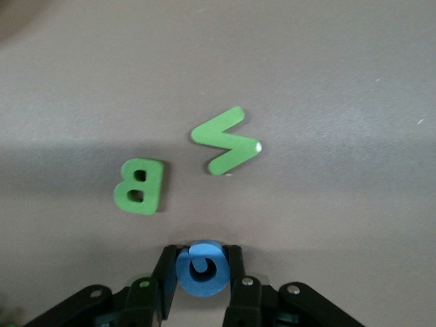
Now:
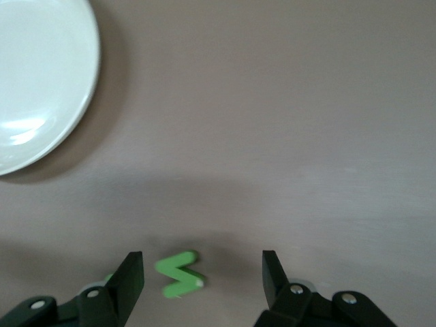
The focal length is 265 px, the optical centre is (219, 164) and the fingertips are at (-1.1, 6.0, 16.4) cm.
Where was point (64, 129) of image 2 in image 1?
out of view
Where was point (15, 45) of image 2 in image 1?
out of view
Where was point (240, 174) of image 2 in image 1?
out of view
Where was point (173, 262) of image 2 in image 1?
[216, 125]
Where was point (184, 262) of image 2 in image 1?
[233, 122]
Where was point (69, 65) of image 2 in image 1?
out of view
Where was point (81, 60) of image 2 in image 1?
out of view
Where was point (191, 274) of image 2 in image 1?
[245, 137]
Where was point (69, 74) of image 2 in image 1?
out of view
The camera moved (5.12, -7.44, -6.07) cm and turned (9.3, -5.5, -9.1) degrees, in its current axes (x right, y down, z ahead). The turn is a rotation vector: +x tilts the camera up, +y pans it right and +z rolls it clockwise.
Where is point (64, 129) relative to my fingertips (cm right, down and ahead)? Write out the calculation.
Same point in image 1: out of view, so can't triangulate
Estimated depth ≈ 21.7 cm
Right of the camera ≈ -12.9 cm
Down from the camera ≈ -2.9 cm
From the fingertips = (right, down, depth) - fingertips = (-12.9, -2.9, 21.7) - (-1.1, 6.0, 16.4) = (-11.8, -8.9, 5.3) cm
Is that point where the fingertips would close? no
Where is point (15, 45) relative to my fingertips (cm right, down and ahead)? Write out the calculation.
Same point in image 1: out of view, so can't triangulate
Estimated depth ≈ 24.7 cm
Right of the camera ≈ -19.3 cm
Down from the camera ≈ -11.3 cm
From the fingertips = (right, down, depth) - fingertips = (-19.3, -11.3, 24.7) - (-1.1, 6.0, 16.4) = (-18.2, -17.3, 8.3) cm
Is that point where the fingertips would close? no
